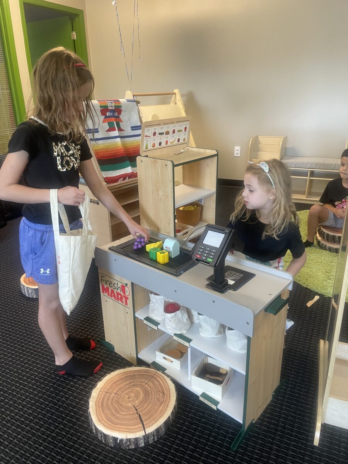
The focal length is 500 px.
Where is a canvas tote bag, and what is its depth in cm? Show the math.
Location: (72, 252)
Endpoints: (56, 188), (72, 310)
Apparent span = √((72 - 56)² + (310 - 188)²) = 123 px
Real span ≈ 50.3 cm
Distance = focal length · real span / apparent span = 500 · 50.3 / 123 = 204.5 cm
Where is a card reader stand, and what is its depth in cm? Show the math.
Location: (216, 253)
Endpoints: (215, 290), (217, 225)
Apparent span = √((217 - 215)² + (290 - 225)²) = 65 px
Real span ≈ 25.4 cm
Distance = focal length · real span / apparent span = 500 · 25.4 / 65 = 195.4 cm
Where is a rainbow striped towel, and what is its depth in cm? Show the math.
Location: (115, 139)
Endpoints: (113, 99), (118, 181)
Apparent span = √((118 - 113)² + (181 - 99)²) = 82 px
Real span ≈ 53.3 cm
Distance = focal length · real span / apparent span = 500 · 53.3 / 82 = 325.0 cm
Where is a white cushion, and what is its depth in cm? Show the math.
Location: (312, 162)
Endpoints: (281, 160), (340, 164)
Apparent span = √((340 - 281)² + (164 - 160)²) = 59 px
Real span ≈ 51.5 cm
Distance = focal length · real span / apparent span = 500 · 51.5 / 59 = 436.4 cm
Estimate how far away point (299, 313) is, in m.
2.81
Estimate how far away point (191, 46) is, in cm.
493.6
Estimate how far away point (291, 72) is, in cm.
450.5
